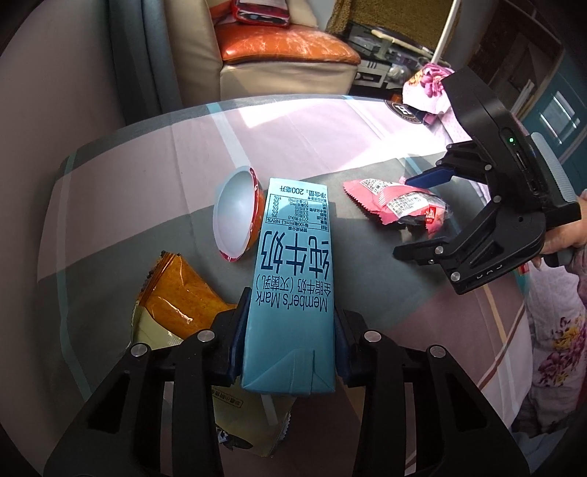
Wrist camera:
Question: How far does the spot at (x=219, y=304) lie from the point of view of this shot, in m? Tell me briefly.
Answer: 0.128 m or so.

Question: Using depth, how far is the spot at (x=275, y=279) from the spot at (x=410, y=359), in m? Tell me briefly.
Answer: approx 0.067 m

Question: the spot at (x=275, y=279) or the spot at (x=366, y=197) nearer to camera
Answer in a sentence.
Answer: The closer one is the spot at (x=275, y=279).

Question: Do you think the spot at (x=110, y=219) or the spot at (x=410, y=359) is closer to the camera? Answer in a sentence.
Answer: That's the spot at (x=410, y=359).

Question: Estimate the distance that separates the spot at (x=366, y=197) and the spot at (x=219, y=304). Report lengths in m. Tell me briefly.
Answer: About 0.137 m, straight-line.

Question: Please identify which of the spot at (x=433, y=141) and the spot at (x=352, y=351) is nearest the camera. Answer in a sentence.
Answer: The nearer one is the spot at (x=352, y=351).

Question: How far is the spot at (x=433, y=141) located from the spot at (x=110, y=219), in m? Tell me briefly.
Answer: roughly 0.468 m

